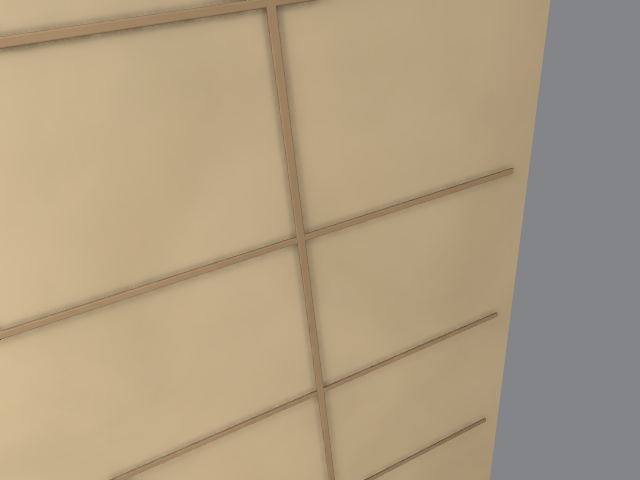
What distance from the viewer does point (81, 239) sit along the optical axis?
0.58 metres

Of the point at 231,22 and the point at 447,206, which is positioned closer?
the point at 231,22

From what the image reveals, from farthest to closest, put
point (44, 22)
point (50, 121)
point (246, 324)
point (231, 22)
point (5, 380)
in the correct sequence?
point (246, 324) > point (5, 380) > point (231, 22) > point (50, 121) > point (44, 22)

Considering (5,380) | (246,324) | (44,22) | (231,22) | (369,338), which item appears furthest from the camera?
(369,338)

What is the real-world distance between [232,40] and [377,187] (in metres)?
0.29

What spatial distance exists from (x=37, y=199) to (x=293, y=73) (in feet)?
1.03

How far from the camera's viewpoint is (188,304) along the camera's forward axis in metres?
0.68

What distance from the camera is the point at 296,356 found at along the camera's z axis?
808mm

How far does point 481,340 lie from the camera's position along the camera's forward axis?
1009 mm

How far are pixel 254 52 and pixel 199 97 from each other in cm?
8.0

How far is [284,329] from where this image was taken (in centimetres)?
77.3

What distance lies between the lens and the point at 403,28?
643 mm

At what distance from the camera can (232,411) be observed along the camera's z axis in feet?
2.62

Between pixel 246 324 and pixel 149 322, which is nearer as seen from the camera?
pixel 149 322

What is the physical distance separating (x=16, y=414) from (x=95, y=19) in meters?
0.48

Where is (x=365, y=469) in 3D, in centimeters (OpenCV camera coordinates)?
(9.1, 45.9, 102.6)

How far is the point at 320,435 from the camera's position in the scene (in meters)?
0.92

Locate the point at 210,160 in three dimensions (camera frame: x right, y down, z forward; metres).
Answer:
(-0.130, -0.094, 0.608)

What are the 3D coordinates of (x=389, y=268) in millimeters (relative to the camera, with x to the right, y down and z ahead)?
(110, 45, 814)

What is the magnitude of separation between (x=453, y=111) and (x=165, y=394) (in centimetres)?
57.5

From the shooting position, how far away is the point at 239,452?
2.775 feet

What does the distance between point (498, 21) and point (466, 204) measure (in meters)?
0.27

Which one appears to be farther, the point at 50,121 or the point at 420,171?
the point at 420,171
